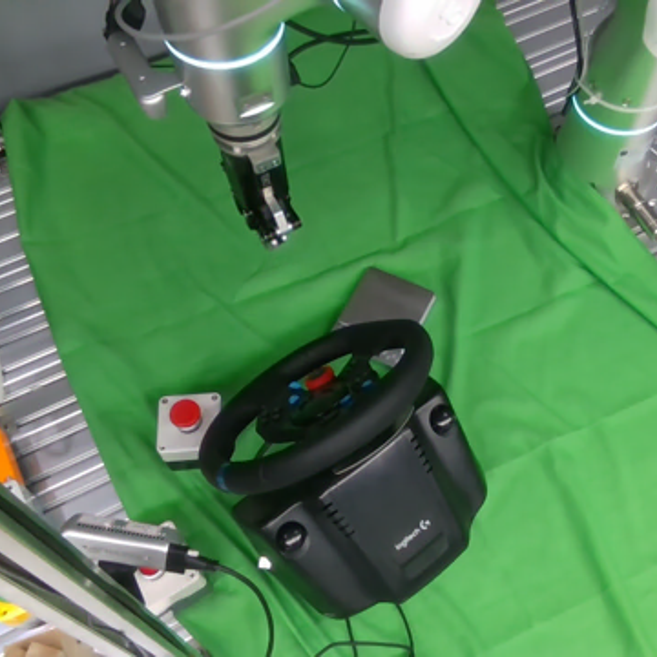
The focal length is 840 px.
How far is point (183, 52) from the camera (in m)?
0.674
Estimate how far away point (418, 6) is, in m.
0.607
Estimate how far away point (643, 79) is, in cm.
99.0
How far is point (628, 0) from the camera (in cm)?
91.4
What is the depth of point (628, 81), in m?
0.997
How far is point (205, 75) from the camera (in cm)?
69.6
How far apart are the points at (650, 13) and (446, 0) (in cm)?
37.4
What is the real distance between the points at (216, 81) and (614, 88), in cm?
52.5
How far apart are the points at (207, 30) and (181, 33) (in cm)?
2.5
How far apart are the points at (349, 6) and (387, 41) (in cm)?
4.3
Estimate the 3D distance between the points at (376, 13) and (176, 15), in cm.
15.4
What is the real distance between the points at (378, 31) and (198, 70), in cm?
15.9
